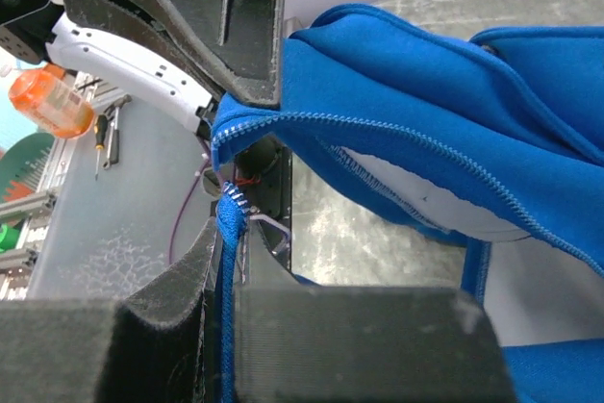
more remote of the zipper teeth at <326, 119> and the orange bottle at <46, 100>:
the orange bottle
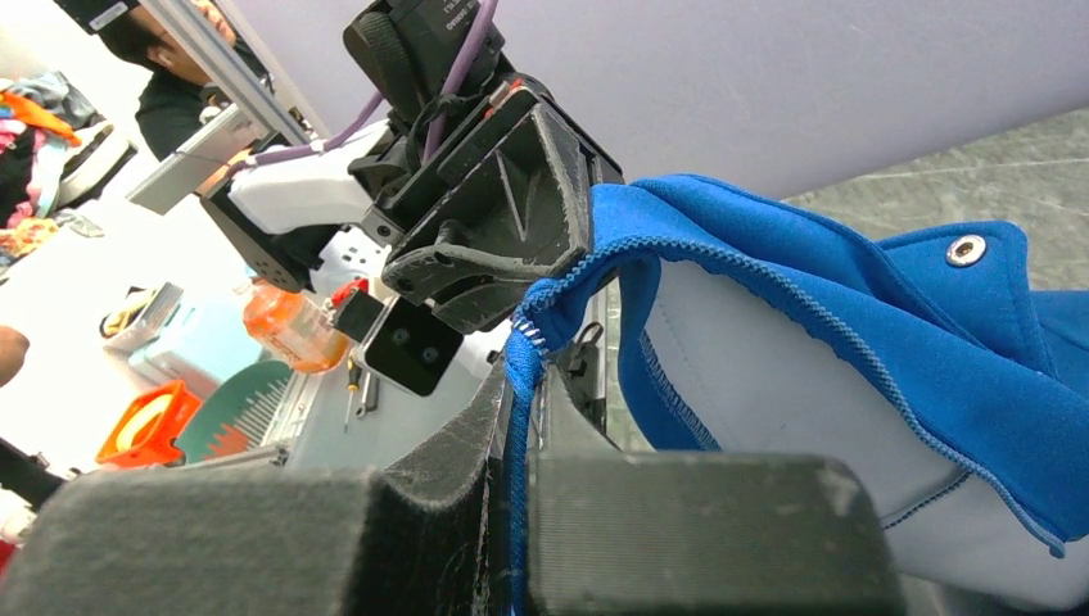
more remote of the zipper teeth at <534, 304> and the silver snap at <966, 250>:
the silver snap
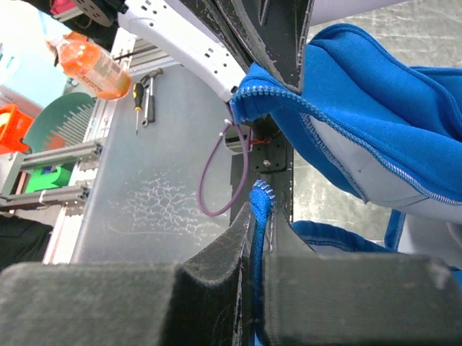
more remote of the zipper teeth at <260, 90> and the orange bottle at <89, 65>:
the orange bottle
